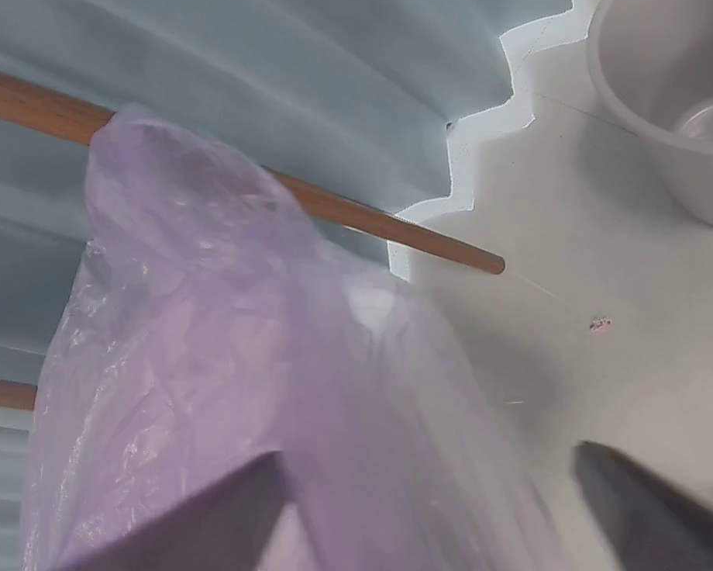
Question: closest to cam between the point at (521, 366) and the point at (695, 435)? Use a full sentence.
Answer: Measured from the camera, the closer of the point at (521, 366) and the point at (695, 435) is the point at (695, 435).

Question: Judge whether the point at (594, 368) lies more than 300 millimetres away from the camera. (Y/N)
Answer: Y.

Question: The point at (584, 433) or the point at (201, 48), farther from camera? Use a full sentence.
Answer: Of the point at (584, 433) and the point at (201, 48), the more distant from the viewpoint is the point at (584, 433).

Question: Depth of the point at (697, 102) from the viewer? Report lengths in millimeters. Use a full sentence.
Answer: Seen from the camera, the point at (697, 102) lies at a depth of 363 millimetres.

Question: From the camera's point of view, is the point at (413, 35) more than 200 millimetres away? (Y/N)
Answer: Y.

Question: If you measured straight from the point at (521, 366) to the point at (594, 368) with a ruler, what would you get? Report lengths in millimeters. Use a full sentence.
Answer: The point at (521, 366) and the point at (594, 368) are 108 millimetres apart.

